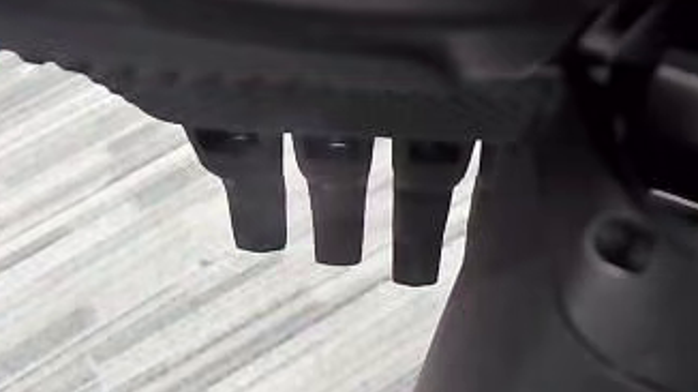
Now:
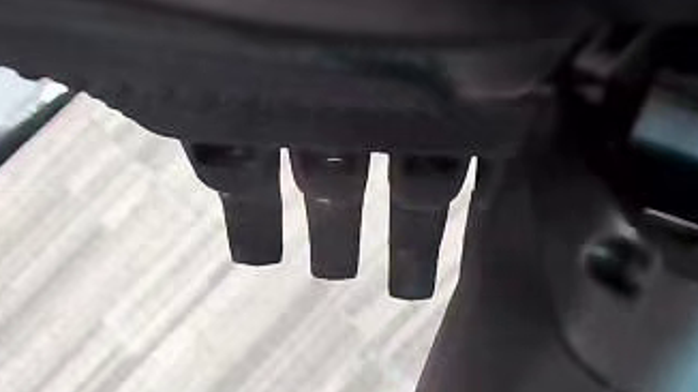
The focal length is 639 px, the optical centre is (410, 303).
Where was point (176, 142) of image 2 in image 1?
moved
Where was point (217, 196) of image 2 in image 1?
moved
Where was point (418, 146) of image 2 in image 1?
on the gripper
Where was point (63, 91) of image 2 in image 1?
moved
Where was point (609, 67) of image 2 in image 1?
on the gripper
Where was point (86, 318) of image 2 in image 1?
moved
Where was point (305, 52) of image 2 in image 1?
on the gripper
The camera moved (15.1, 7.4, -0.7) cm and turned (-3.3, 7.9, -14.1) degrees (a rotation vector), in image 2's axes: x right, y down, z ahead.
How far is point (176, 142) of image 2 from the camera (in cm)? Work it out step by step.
In image 1: it moved, so can't triangulate
Estimated depth ≈ 6.2 cm
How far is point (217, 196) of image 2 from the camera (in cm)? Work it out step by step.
In image 1: it moved, so can't triangulate
Estimated depth ≈ 6.5 cm
